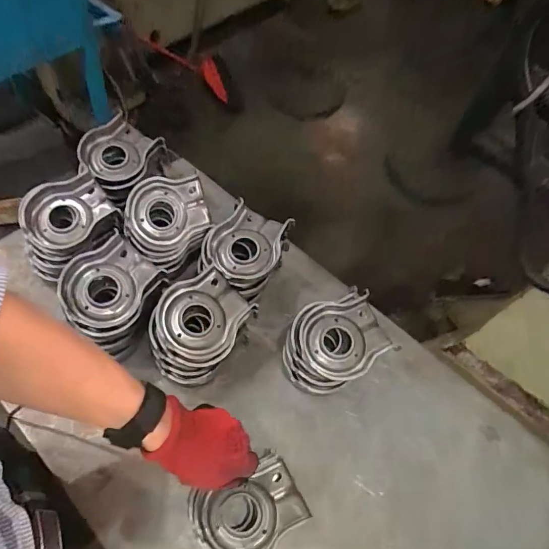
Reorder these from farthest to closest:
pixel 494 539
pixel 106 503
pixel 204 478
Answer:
pixel 494 539, pixel 106 503, pixel 204 478

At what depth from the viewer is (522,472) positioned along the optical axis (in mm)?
545

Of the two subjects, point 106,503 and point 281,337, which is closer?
point 106,503

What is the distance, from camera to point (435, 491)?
1.695 feet

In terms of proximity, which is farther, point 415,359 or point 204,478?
point 415,359

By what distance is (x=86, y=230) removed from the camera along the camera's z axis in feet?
1.89

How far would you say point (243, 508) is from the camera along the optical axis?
1.509 feet

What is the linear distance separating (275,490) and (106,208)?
459mm

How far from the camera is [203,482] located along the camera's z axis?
381 mm

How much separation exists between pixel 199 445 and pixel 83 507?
0.20 metres

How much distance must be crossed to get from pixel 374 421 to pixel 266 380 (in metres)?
0.16

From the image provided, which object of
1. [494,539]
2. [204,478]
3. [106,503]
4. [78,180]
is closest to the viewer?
[204,478]

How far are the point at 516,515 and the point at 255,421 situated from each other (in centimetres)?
34.2

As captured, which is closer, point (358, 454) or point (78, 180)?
point (358, 454)

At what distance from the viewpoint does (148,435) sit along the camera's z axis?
0.34 meters

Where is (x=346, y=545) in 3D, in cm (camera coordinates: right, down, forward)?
(8.7, 33.0, 46.7)

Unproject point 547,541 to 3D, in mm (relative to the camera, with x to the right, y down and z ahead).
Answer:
(325, 322, 490)

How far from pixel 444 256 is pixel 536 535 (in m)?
1.32

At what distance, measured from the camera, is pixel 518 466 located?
0.55 meters

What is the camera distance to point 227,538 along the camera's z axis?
41.3cm

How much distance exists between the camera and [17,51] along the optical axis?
100.1 centimetres

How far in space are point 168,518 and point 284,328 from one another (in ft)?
1.01

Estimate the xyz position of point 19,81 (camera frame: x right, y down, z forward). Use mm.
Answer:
(-1146, -861, 1802)
